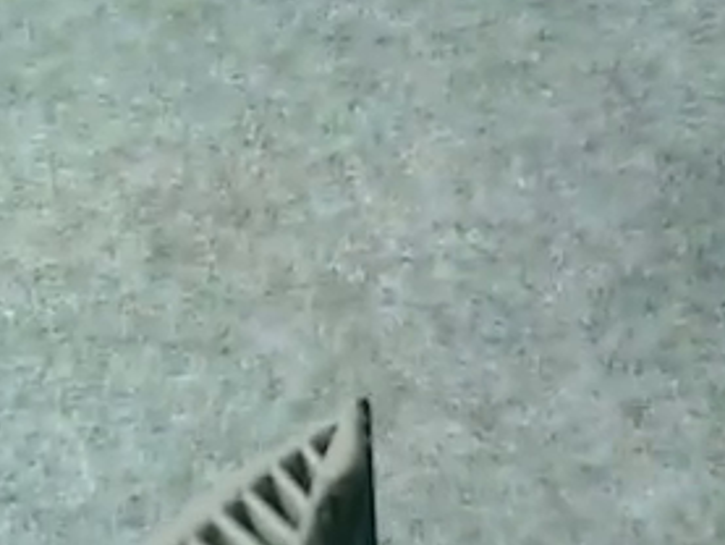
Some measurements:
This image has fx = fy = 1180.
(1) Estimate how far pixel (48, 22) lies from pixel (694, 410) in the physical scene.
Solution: 20.3 cm
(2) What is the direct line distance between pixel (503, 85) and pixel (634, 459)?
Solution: 10.0 cm
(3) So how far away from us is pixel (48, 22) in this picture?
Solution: 33.5 cm
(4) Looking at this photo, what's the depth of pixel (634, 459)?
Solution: 26.9 cm
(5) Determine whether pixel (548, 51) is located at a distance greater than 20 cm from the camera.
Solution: yep
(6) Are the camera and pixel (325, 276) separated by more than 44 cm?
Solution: nope
